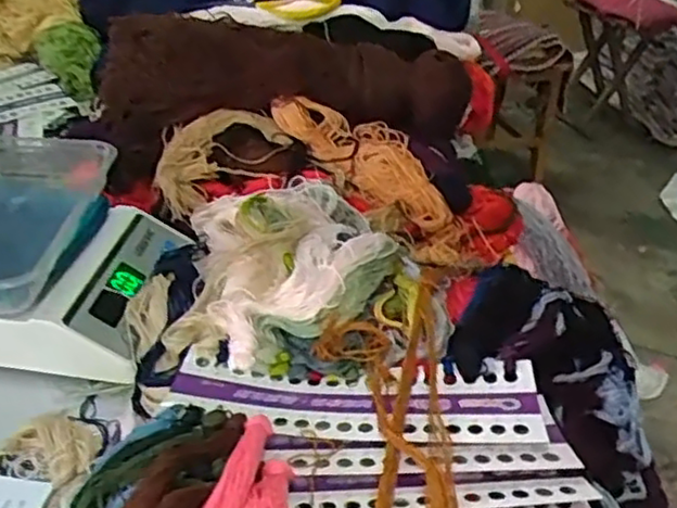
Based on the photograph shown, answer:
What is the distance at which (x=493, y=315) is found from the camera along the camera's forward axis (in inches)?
22.26

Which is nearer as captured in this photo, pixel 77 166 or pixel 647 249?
pixel 77 166

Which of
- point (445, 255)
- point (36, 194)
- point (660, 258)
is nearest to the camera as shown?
point (36, 194)

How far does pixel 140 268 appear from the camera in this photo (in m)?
0.65

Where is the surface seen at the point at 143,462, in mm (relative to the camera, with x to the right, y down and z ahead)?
(-115, 124, 447)

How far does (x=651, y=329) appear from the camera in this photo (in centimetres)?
167.3

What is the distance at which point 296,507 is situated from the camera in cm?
42.5

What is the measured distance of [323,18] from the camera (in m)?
0.86

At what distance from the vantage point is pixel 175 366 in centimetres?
53.3

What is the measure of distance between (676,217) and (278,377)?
1.83m

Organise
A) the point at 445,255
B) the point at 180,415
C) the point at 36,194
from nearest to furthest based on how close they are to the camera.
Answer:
the point at 180,415
the point at 36,194
the point at 445,255

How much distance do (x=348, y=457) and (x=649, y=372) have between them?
128.4 cm

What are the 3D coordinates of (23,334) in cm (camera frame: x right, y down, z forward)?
(-23.7, 6.1, 56.3)

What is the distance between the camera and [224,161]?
74.4cm

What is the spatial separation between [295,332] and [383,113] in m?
0.30

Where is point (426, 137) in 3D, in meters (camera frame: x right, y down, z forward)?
(0.091, -0.120, 0.780)

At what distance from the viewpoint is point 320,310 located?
567 millimetres

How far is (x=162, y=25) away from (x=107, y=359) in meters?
0.39

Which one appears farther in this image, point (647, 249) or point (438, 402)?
point (647, 249)

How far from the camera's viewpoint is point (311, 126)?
772 millimetres

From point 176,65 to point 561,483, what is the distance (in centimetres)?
52.7

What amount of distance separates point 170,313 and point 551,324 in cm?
28.6
